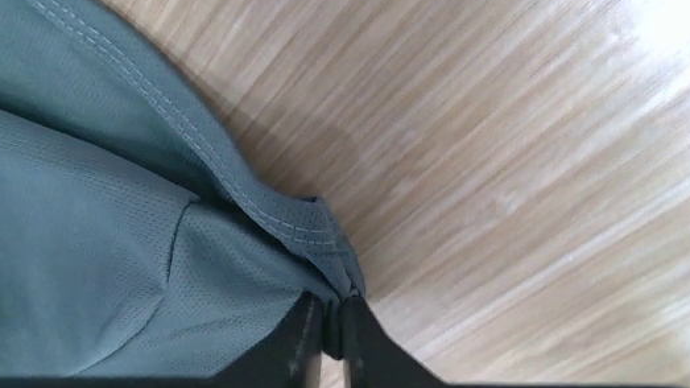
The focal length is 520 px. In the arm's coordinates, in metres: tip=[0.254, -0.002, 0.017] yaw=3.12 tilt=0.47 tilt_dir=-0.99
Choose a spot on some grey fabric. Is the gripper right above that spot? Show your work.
Grey fabric: at (98, 231)
Going straight down, the gripper lands at: (330, 305)
Gap right in the image ≈ -0.073 m
Gap up in the image ≈ 0.014 m
Image right, in the arm's axes = (cos(yaw), sin(yaw)) = (cos(3.12), sin(3.12)) = (-1.000, 0.022)
Image up, in the arm's axes = (-sin(yaw), cos(yaw)) = (-0.022, -1.000)
Move = gap right · image right + gap up · image up = -0.073 · (-1.000, 0.022) + 0.014 · (-0.022, -1.000) = (0.073, -0.016) m
New position = tip + move = (0.254, -0.002) + (0.073, -0.016) = (0.327, -0.018) m
Length of the move = √(0.073² + (-0.016)²) = 0.075 m
Lined up (within 0.02 m)? 0.075 ≥ 0.02, so no
